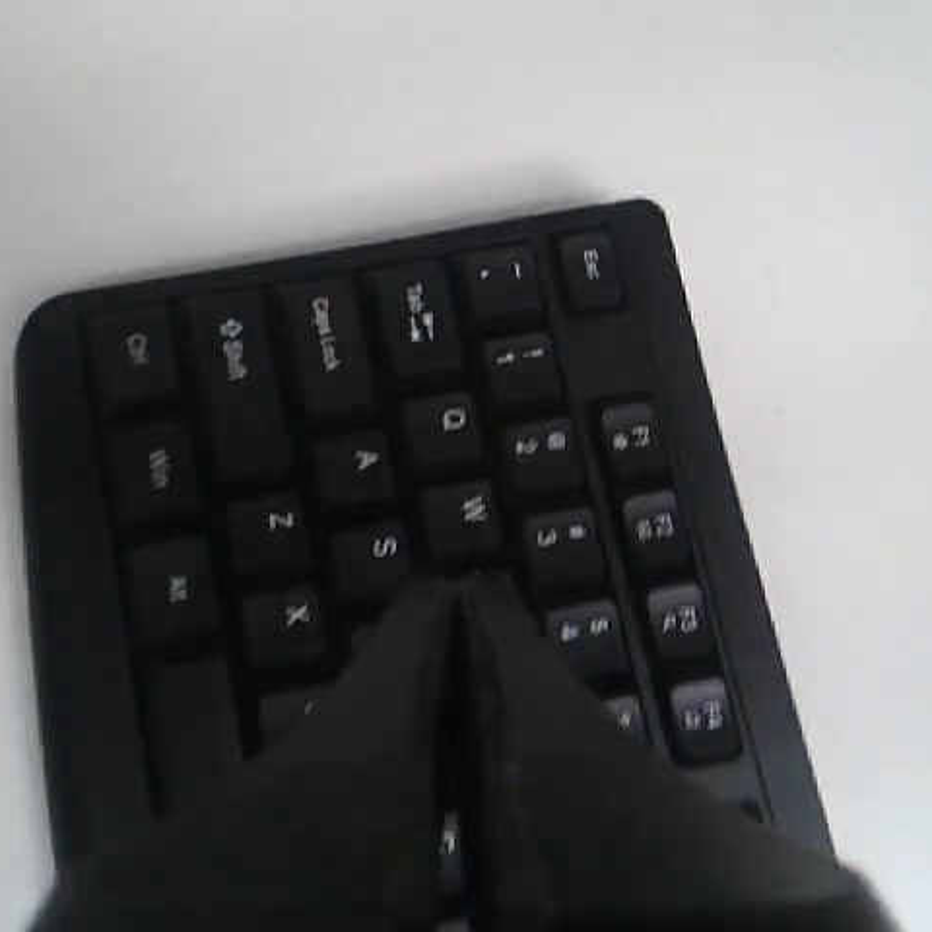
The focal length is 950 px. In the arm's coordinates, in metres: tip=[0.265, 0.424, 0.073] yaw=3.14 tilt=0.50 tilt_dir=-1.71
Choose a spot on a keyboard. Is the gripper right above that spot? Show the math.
Keyboard: at (265, 441)
Going straight down, the gripper lands at: (409, 637)
Gap right in the picture ≈ -0.032 m
Gap up in the picture ≈ 0.040 m
Picture right, in the arm's axes = (cos(yaw), sin(yaw)) = (cos(3.14), sin(3.14)) = (-1.000, 0.002)
Picture up, in the arm's axes = (-sin(yaw), cos(yaw)) = (-0.002, -1.000)
Move = gap right × picture right + gap up × picture up = -0.032 × (-1.000, 0.002) + 0.040 × (-0.002, -1.000) = (0.032, -0.040) m
New position = tip + move = (0.265, 0.424) + (0.032, -0.040) = (0.297, 0.384) m
Distance to move = √(0.032² + (-0.040)²) = 0.051 m
Lined up (within 0.02 m)? 0.051 ≥ 0.02, so no
